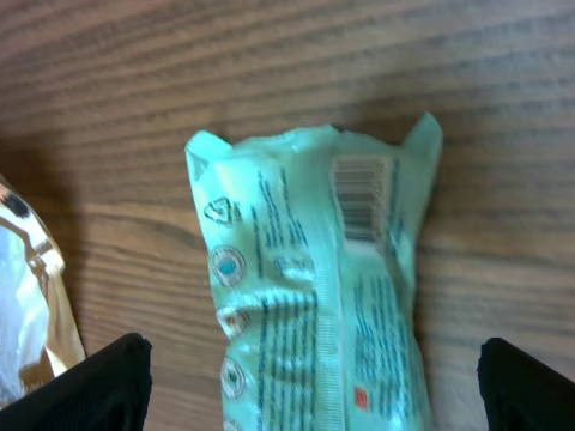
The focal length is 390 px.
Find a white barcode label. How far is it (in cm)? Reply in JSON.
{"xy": [358, 172], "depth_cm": 11.2}
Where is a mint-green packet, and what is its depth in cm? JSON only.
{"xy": [310, 195], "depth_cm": 11.3}
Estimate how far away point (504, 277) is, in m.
0.123
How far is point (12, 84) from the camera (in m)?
0.162
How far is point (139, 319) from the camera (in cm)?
16.8
